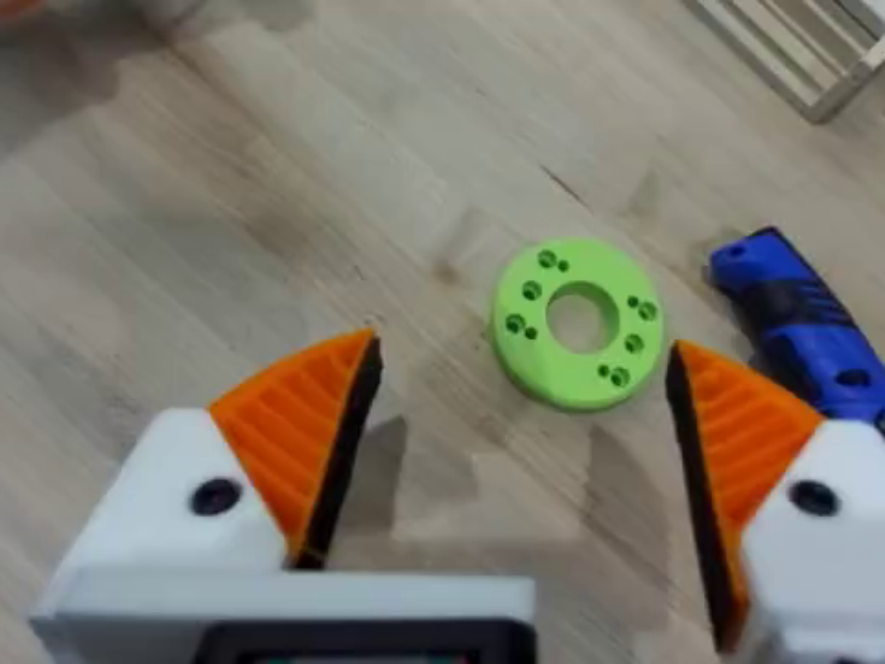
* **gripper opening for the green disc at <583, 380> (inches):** 3.4
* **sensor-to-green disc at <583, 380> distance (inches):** 12.8
